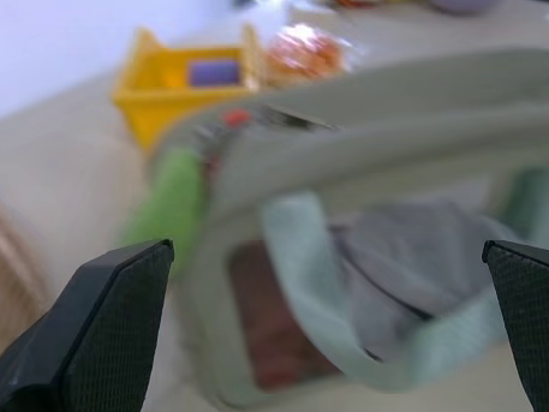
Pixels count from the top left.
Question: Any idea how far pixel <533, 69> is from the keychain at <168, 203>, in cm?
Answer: approximately 20.6 cm

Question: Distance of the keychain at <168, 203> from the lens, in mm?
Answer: approximately 189 mm

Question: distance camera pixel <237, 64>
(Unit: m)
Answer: approximately 0.485 m

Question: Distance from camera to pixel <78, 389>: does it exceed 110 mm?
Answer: nope

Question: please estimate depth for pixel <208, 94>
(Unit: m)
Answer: approximately 0.411 m

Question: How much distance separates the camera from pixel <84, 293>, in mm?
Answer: approximately 72 mm

